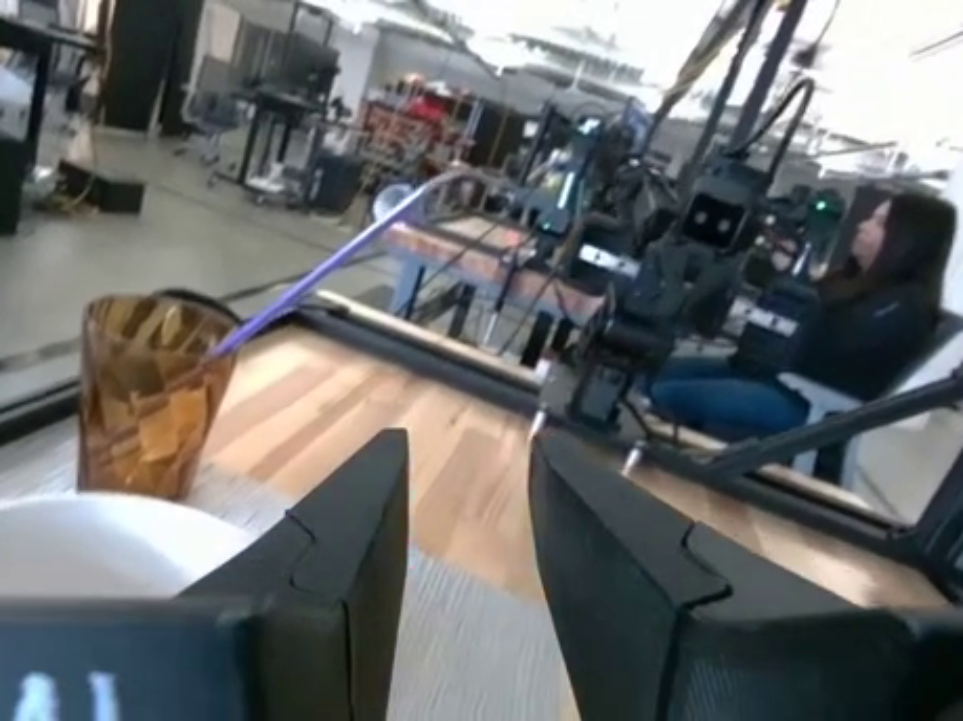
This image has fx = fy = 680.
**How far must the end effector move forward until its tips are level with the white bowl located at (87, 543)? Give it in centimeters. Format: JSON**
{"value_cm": 14.1}

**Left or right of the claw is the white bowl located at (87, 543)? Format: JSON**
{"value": "left"}

